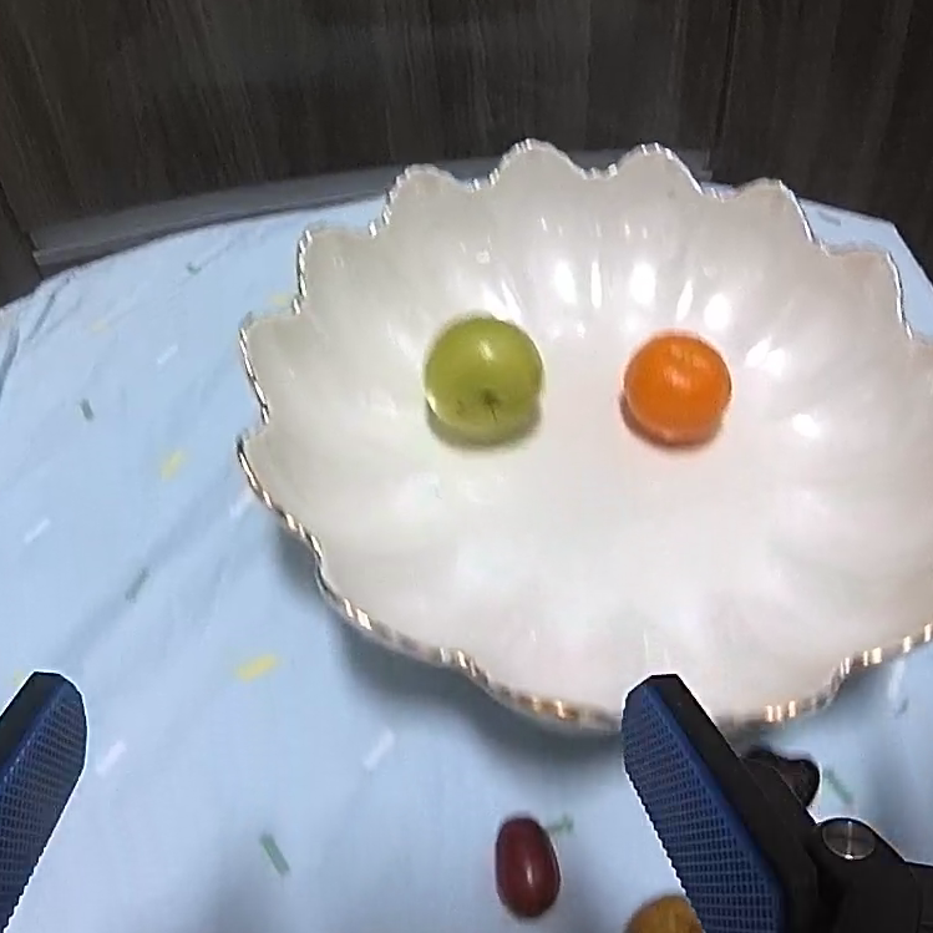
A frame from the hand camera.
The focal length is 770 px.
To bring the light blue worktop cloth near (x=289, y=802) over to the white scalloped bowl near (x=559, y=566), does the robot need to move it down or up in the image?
up

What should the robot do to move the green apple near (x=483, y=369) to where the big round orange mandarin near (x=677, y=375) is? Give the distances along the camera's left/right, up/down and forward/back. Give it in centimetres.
right by 7.8 / down by 0.1 / back by 0.7

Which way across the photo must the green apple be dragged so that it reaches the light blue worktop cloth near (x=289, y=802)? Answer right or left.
left

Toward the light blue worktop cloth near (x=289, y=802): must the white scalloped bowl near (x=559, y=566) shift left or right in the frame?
left

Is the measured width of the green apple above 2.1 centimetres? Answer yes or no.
Yes.

